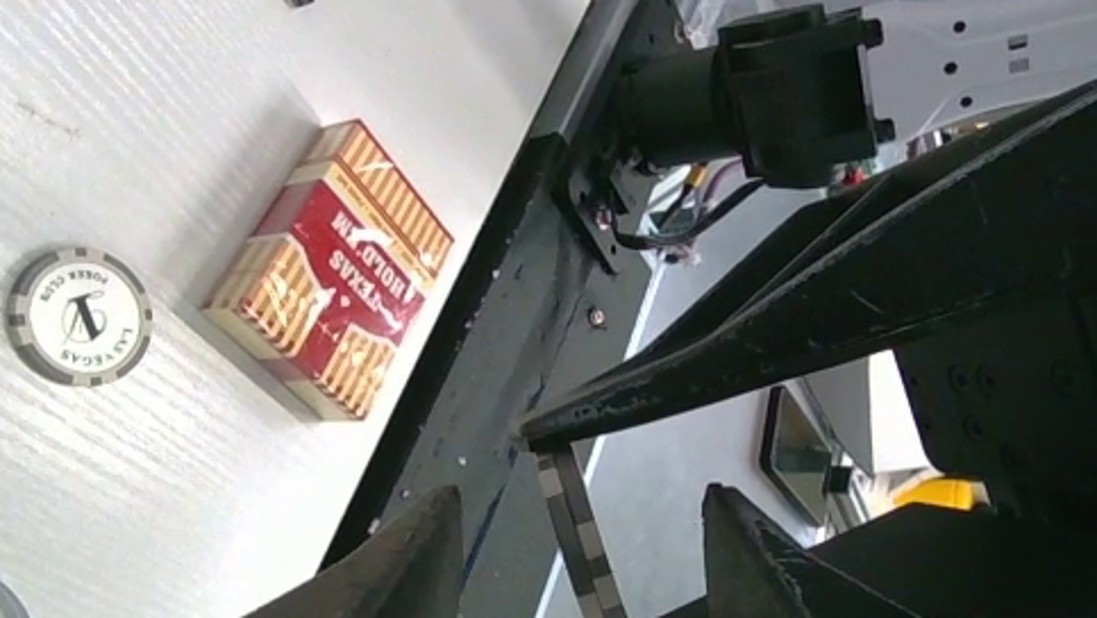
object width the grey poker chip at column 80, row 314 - 1.6 in.
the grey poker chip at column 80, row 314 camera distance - 9.9 in.
